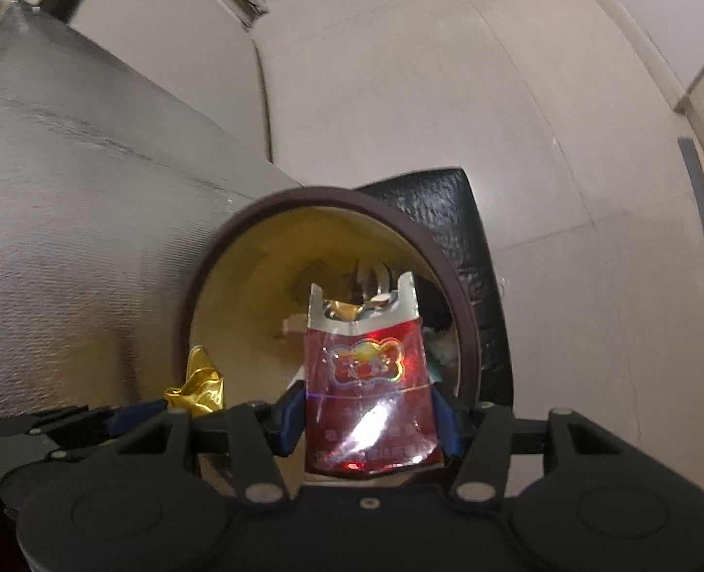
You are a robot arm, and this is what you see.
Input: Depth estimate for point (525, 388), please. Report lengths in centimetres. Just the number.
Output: 63.7
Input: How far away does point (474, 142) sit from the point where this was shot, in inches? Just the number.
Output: 28.0
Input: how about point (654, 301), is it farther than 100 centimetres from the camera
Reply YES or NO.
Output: NO
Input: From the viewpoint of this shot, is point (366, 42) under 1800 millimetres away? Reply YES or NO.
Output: YES
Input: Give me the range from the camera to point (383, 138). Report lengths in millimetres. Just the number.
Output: 783
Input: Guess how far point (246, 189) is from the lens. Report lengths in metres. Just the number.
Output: 0.533
